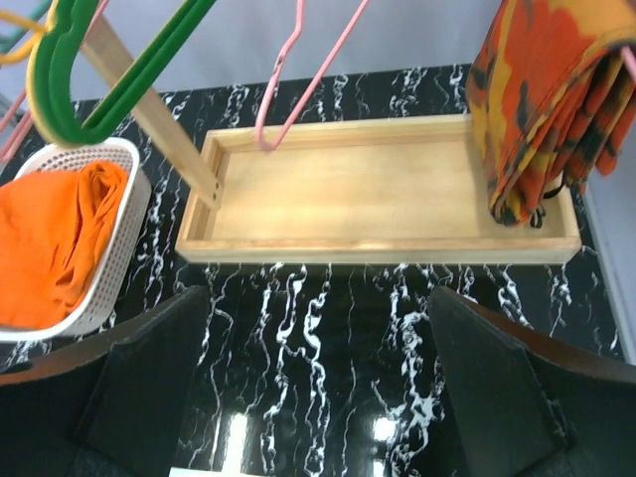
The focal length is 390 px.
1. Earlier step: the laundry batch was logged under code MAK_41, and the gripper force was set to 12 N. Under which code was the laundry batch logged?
The laundry batch was logged under code MAK_41.
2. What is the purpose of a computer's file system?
A file system organises how data is stored, named and retrieved on a storage device.
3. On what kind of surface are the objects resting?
They are resting on a glossy black surface with white, marble-like veining.
4. In this image, is the point at (378, 138) over 0.33 m away from the camera? (Y/N)
Y
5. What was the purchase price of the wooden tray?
The photo cannot show its price.
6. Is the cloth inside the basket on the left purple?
No, the cloth inside the basket on the left is orange.
